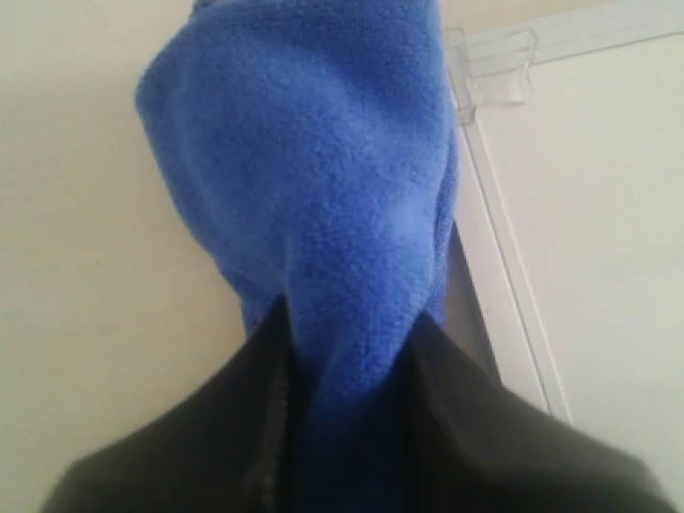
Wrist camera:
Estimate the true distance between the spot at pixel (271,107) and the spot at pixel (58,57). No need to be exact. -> It's about 5 inches.
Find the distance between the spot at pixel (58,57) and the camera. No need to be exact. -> It's about 7 inches away.
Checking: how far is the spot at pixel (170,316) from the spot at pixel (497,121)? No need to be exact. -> approx 5 inches
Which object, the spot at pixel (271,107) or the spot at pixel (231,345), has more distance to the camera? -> The spot at pixel (231,345) sits farther back.
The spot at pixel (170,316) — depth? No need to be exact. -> 6 inches, roughly.
